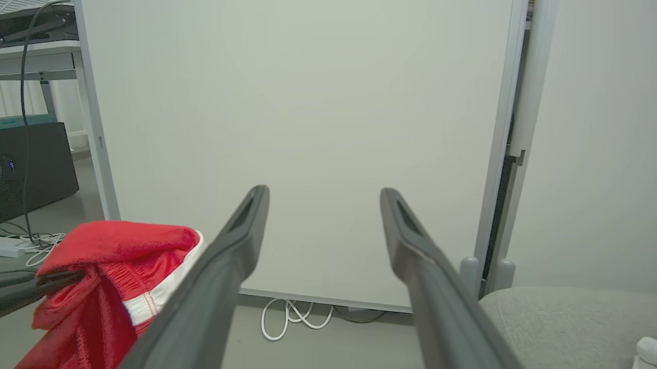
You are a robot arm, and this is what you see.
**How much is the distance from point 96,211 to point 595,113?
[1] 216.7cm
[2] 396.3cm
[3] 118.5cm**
1

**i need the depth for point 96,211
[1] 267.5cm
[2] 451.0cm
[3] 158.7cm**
3

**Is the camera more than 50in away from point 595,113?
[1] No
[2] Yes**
1

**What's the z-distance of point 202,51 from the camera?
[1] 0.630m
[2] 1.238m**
1

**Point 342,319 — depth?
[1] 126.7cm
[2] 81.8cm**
2

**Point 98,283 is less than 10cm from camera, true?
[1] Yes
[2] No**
2

